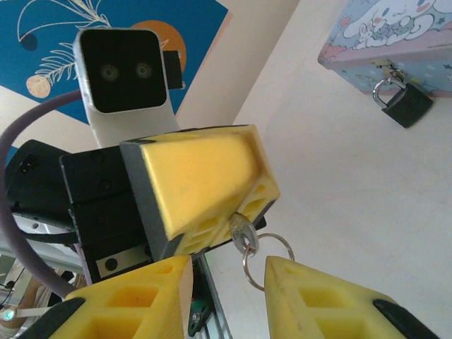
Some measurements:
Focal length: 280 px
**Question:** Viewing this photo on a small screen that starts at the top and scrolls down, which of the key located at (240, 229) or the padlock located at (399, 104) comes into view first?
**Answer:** the padlock

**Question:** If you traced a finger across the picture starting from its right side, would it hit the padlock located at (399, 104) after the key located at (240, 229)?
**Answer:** no

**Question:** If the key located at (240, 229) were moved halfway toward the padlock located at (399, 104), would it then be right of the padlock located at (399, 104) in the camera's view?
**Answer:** no

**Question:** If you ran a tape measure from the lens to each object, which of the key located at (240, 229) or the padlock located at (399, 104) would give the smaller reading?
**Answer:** the key

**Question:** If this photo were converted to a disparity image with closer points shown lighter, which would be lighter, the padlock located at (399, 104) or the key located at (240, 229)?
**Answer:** the key

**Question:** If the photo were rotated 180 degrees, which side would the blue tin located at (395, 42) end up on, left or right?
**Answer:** left

